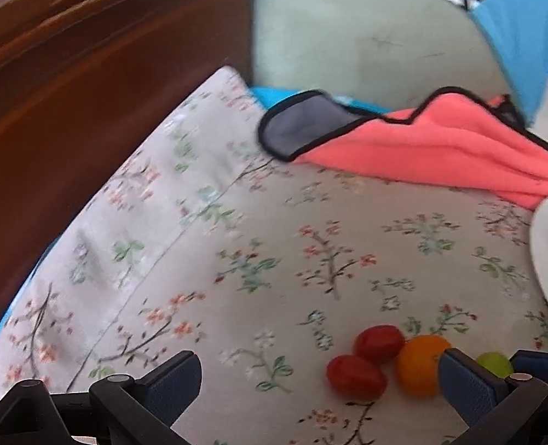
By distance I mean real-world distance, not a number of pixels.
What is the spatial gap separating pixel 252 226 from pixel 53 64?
166mm

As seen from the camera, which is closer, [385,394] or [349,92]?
[385,394]

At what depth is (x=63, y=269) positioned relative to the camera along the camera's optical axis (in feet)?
0.697

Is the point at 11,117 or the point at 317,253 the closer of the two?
the point at 11,117

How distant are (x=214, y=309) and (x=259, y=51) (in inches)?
12.56

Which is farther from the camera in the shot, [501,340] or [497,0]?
[497,0]

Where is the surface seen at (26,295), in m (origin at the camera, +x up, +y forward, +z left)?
(-0.037, 0.197, 0.140)

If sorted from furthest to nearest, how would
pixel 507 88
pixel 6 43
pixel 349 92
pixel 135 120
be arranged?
pixel 349 92 > pixel 507 88 > pixel 135 120 > pixel 6 43

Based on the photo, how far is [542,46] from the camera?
30.0 centimetres

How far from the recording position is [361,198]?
0.297 m

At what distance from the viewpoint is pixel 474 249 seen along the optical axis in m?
0.263

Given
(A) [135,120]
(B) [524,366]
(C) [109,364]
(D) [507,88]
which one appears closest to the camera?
(B) [524,366]

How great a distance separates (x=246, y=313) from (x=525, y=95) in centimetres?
33.9

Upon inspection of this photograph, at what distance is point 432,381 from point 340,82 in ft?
1.101

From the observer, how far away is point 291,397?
7.50 inches

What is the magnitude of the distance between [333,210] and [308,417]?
0.149 metres

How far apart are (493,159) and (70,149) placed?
317 mm

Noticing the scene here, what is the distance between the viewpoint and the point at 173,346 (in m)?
0.212

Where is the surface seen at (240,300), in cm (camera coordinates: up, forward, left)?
(-4.4, 23.2, 2.0)

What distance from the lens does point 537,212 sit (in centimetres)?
26.6

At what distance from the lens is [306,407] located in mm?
187

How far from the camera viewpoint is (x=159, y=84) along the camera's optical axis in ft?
0.949

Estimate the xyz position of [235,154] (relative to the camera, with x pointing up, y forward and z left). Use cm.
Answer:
(5.6, 33.0, 3.2)
